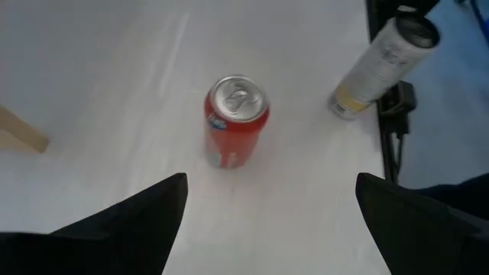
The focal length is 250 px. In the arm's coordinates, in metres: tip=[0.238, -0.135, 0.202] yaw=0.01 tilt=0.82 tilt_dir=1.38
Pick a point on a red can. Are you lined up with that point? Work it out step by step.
Red can: at (237, 104)
Where the gripper would land if it went straight down: (219, 232)
Error right in the image: about -0.002 m
Error up in the image: about 0.097 m
Image right, in the arm's axes = (cos(yaw), sin(yaw)) = (cos(0.01), sin(0.01)) = (1.000, 0.010)
Image up, in the arm's axes = (-sin(yaw), cos(yaw)) = (-0.010, 1.000)
Move = error right * image right + error up * image up = -0.002 * (1.000, 0.010) + 0.097 * (-0.010, 1.000) = (-0.003, 0.097) m
Target = tip + move = (0.238, -0.135) + (-0.003, 0.097) = (0.235, -0.038) m
Length of the move = sqrt((-0.003)^2 + 0.097^2) = 0.097 m
Lined up (within 0.02 m)? 0.097 >= 0.02, so no
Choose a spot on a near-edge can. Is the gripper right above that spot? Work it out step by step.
Near-edge can: at (406, 40)
Where the gripper would land if it went straight down: (219, 232)
Error right in the image: about 0.171 m
Error up in the image: about 0.175 m
Image right, in the arm's axes = (cos(yaw), sin(yaw)) = (cos(0.01), sin(0.01)) = (1.000, 0.010)
Image up, in the arm's axes = (-sin(yaw), cos(yaw)) = (-0.010, 1.000)
Move = error right * image right + error up * image up = 0.171 * (1.000, 0.010) + 0.175 * (-0.010, 1.000) = (0.169, 0.177) m
Target = tip + move = (0.238, -0.135) + (0.169, 0.177) = (0.407, 0.042) m
Length of the move = sqrt(0.169^2 + 0.177^2) = 0.245 m
Lined up (within 0.02 m)? 0.245 >= 0.02, so no
